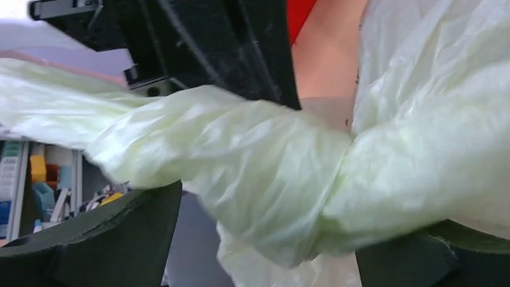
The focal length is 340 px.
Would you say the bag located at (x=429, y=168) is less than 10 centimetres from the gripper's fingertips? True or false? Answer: true
